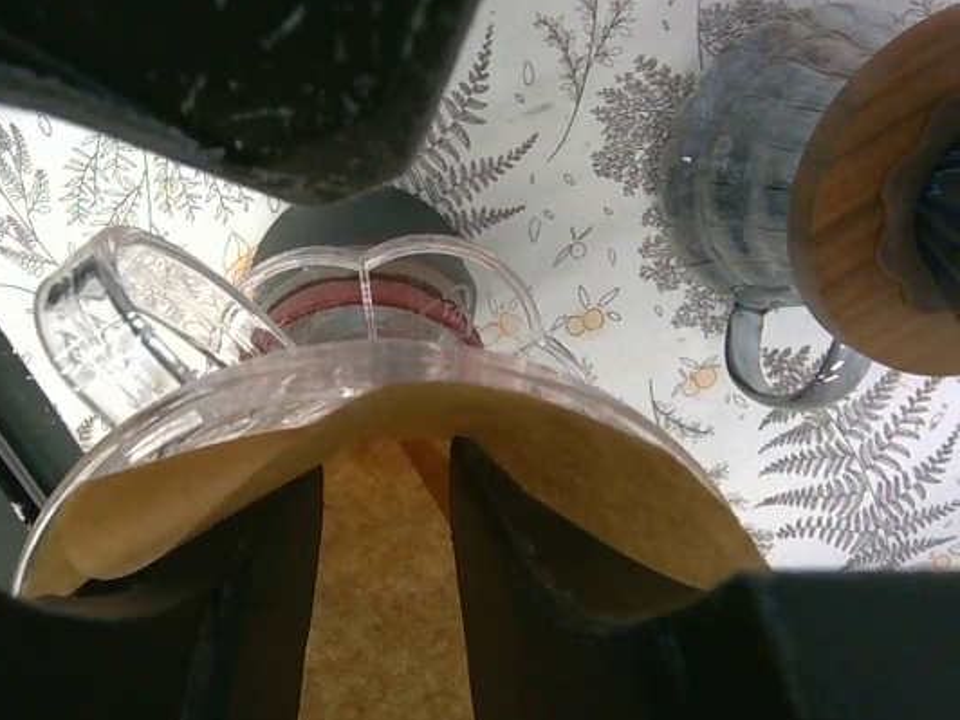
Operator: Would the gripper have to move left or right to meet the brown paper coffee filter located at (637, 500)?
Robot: right
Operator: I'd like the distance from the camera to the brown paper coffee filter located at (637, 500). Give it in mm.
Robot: 93
